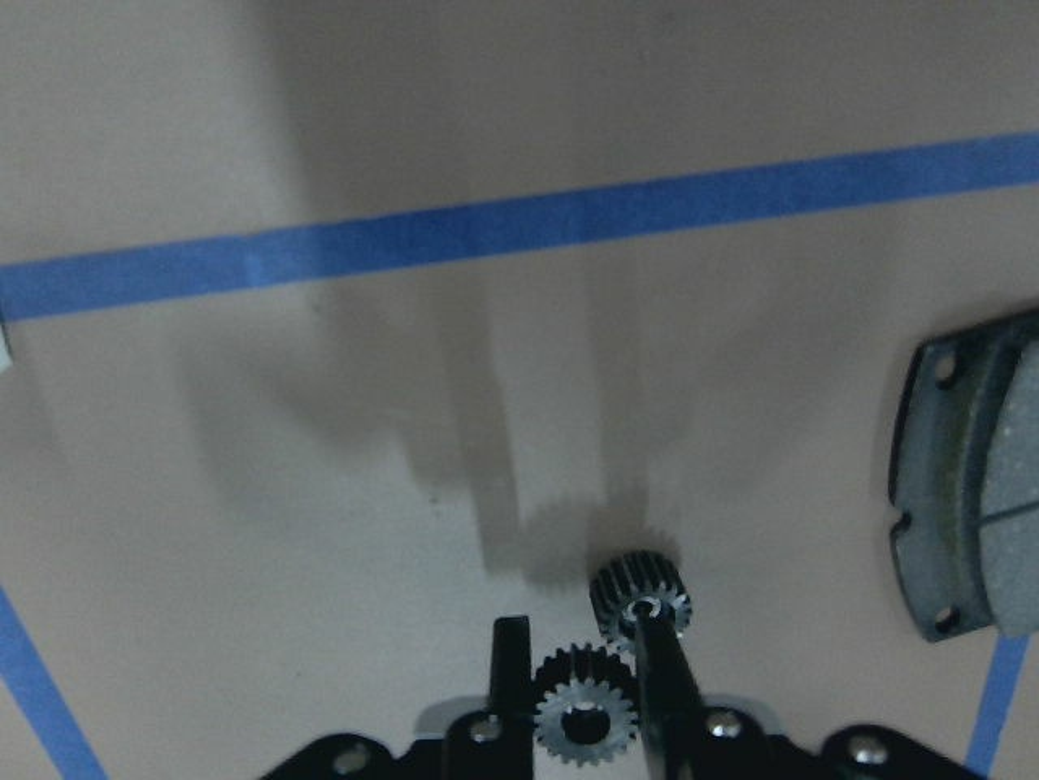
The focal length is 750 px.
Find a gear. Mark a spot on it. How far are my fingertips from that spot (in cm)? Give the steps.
Where the fingertips would meet: at (582, 663), depth ≈ 16.0 cm
Gear: at (637, 580), depth ≈ 16.7 cm
Forward = object depth − fingertip depth = 16.7 − 16.0 = 0.7 cm
Right of the fingertips ≈ 1.3 cm
Down from the fingertips ≈ -1.6 cm
Total distance = √(forward² + right² + down²) = √(0.7² + 1.3² + (-1.6)²) = 2.2 cm
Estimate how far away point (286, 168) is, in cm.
12.6
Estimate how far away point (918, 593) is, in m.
0.186
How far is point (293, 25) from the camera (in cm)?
11.7
